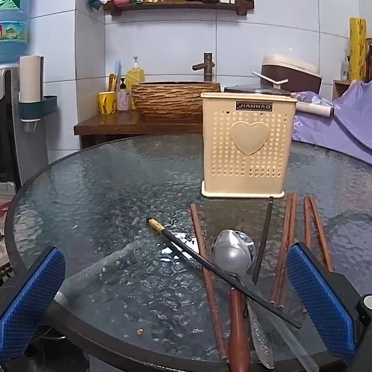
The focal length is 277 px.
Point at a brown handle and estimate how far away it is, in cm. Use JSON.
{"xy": [238, 332], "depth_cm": 17.9}
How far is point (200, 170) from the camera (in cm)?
55.0
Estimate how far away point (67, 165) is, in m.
0.576
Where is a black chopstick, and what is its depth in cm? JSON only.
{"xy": [205, 262], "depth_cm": 26.7}
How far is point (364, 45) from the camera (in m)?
1.099
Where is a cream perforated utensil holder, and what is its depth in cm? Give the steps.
Position in the image: (246, 143)
Opposite edges: (203, 144), (290, 145)
Apparent size = sqrt((290 - 203)^2 + (145 - 144)^2) = 87 px
Actual size: about 13.1 cm
Depth = focal length * actual size / apparent size = 277 * 13.1 / 87 = 41.7 cm
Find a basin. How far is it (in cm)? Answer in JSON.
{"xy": [172, 98], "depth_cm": 102.1}
